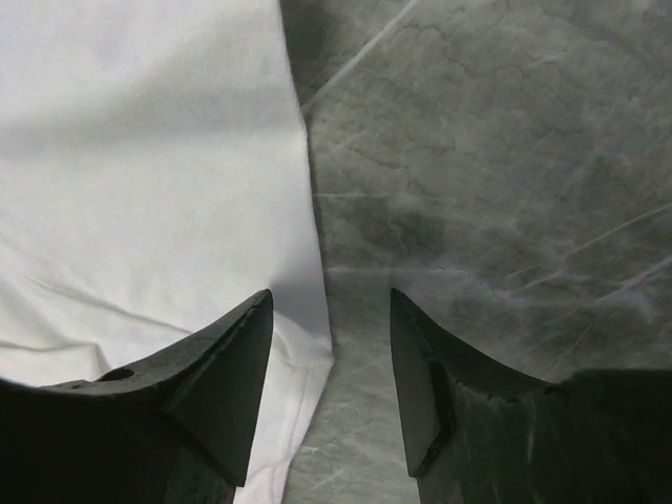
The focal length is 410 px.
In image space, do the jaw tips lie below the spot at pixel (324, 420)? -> no
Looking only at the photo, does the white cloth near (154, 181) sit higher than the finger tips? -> yes
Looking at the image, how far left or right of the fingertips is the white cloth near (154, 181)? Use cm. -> 5.7 cm left
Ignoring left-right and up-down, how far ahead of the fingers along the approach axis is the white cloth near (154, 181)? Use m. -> 0.022 m
